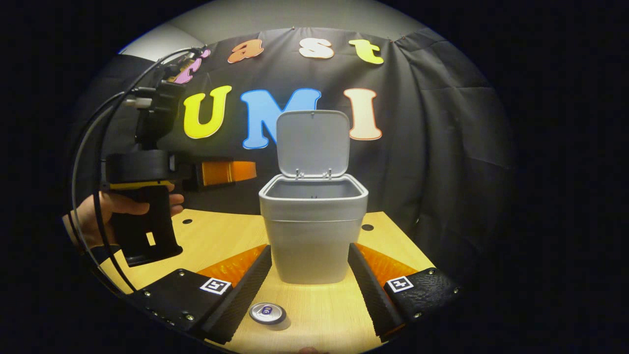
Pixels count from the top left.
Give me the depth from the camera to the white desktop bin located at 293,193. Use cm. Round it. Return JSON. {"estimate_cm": 42}
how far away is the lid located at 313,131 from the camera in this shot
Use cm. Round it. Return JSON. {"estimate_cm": 38}
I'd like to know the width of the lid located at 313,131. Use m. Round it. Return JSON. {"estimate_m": 0.19}
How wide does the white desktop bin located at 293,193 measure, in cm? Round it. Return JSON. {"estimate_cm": 18}
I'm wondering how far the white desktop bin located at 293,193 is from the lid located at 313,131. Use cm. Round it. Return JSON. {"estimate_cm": 19}
